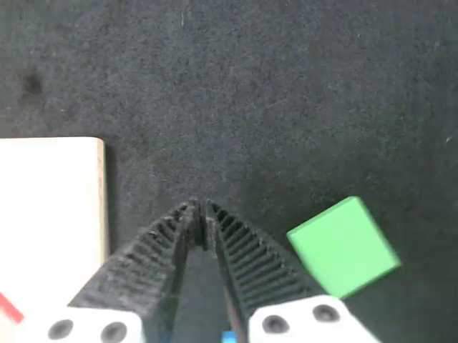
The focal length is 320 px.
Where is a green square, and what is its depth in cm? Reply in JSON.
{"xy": [344, 246], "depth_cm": 14.4}
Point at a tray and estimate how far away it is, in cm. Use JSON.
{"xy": [49, 193], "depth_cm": 15.7}
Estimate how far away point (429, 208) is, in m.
0.155
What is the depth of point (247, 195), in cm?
15.7
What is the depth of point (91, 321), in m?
0.073
